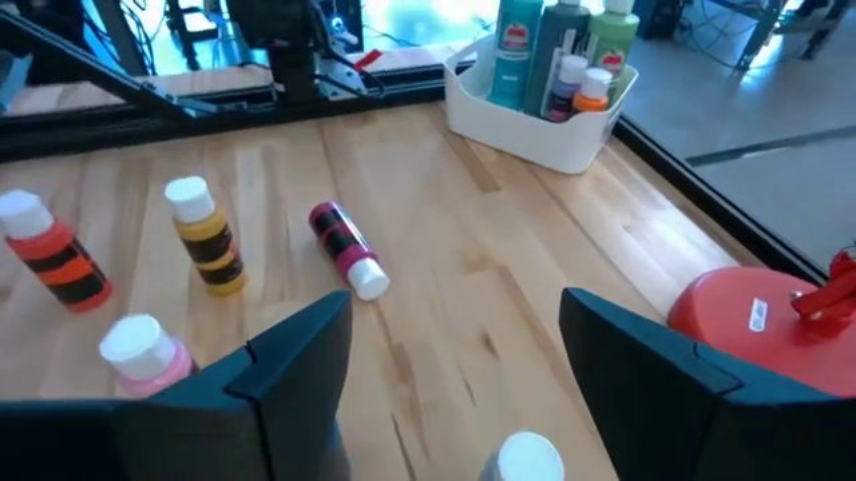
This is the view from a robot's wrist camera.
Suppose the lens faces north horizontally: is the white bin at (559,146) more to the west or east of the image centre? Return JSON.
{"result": "east"}
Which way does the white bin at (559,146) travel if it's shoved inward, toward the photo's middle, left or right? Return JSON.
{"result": "left"}
